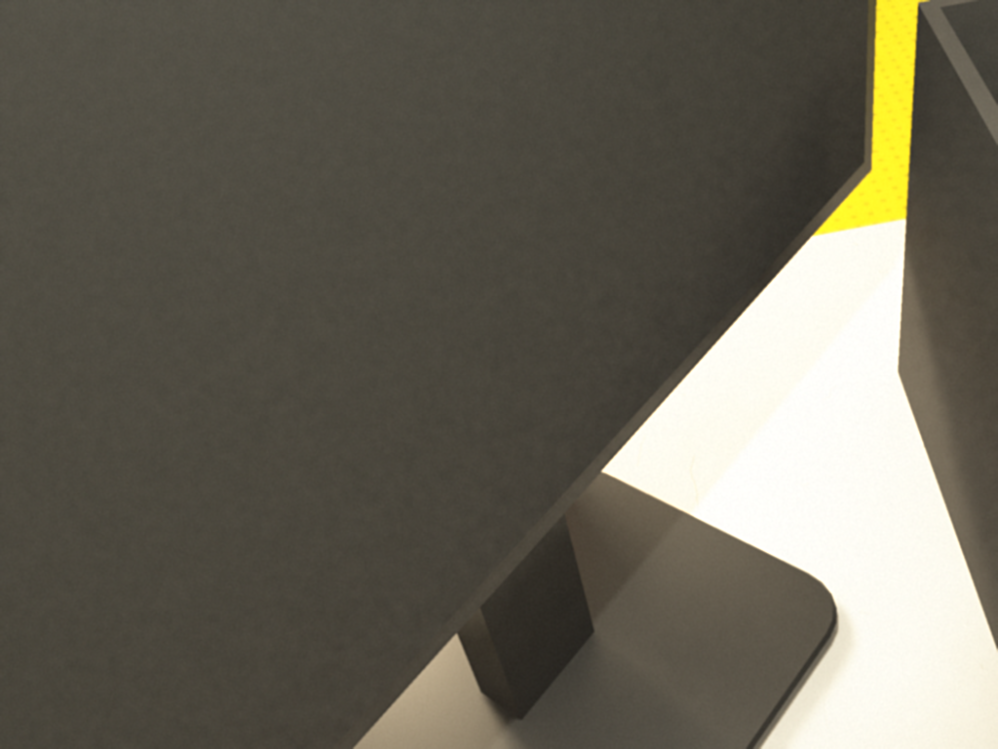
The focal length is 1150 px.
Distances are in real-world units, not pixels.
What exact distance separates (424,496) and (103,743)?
0.409ft

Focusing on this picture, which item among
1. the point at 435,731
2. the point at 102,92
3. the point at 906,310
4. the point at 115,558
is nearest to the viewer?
the point at 102,92

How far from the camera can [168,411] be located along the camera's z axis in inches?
11.41

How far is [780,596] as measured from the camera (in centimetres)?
53.8

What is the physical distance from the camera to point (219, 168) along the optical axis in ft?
0.905

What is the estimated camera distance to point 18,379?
10.03 inches

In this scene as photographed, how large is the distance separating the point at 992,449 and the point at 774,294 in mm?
244

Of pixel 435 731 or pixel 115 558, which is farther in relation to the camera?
pixel 435 731

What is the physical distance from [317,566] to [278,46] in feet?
0.521

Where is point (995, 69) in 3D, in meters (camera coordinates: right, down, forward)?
(0.214, -0.131, 0.497)

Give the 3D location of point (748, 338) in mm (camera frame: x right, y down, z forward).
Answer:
(146, -21, 675)

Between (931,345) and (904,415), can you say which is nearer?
(931,345)

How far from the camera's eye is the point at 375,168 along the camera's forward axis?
315 mm

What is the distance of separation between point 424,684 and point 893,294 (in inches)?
13.98

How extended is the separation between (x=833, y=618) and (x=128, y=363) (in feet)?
1.196

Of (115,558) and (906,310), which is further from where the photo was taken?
(906,310)

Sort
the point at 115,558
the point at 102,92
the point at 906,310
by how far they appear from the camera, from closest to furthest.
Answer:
the point at 102,92, the point at 115,558, the point at 906,310

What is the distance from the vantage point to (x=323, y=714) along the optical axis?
38.5cm

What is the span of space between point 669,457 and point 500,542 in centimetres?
21.2

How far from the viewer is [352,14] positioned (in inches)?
11.42

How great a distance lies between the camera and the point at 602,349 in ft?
1.443

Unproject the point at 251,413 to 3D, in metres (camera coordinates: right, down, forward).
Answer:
(-0.067, 0.011, 0.312)

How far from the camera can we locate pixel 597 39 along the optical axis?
37.0 cm
